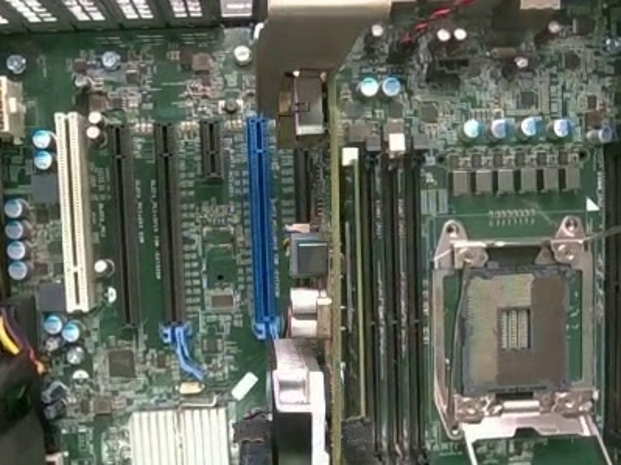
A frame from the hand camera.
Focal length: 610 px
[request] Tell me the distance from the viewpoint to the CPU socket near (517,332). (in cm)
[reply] Approximately 29.1 centimetres.
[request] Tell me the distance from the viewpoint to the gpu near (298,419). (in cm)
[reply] Approximately 13.1 centimetres.
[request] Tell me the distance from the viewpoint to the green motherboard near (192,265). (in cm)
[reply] Approximately 27.4 centimetres.
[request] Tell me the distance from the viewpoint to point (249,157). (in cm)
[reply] Approximately 27.2 centimetres.
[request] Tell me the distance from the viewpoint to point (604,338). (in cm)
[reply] Approximately 29.6 centimetres.
